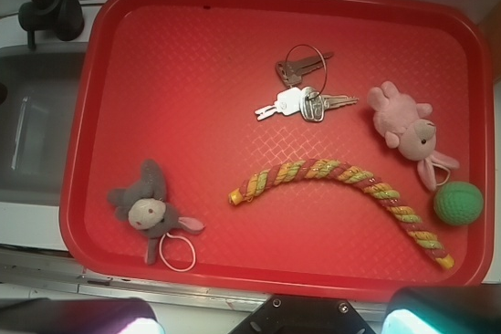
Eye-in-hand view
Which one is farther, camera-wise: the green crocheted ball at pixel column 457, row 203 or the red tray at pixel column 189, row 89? the red tray
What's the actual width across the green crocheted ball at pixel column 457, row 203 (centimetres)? approx. 4.0 cm
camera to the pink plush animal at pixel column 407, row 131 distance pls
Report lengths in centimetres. approx. 27.1 cm
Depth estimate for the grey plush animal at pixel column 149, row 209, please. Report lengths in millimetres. approx. 265 mm
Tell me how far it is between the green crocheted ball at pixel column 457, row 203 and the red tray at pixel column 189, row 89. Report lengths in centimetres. approx. 27.4 cm
